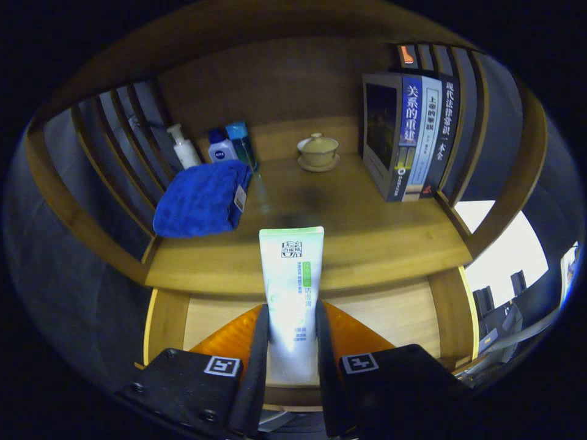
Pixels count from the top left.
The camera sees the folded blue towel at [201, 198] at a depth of 12.7 in.
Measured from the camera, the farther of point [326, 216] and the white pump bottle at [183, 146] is the white pump bottle at [183, 146].
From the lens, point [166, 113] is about 13.2 in away.
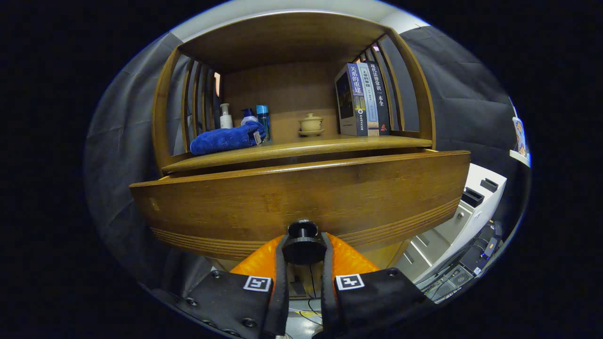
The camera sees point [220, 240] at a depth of 5.8 in.
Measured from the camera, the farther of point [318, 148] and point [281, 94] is point [281, 94].
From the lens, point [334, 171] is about 5.2 in away.
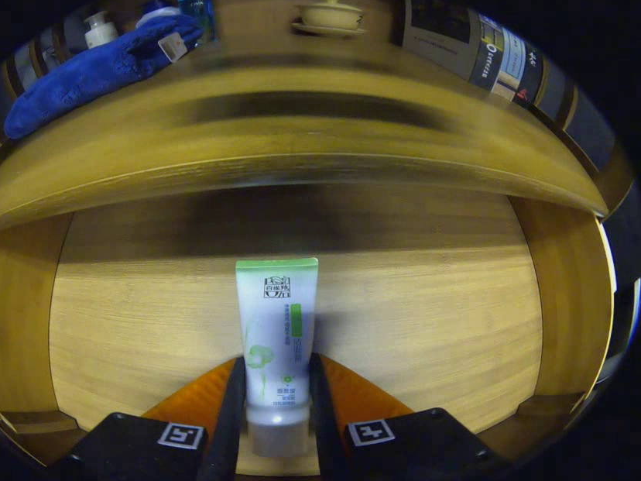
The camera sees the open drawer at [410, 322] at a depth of 6.7 in.
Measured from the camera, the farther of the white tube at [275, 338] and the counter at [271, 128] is the white tube.
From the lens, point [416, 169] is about 3.1 in away.
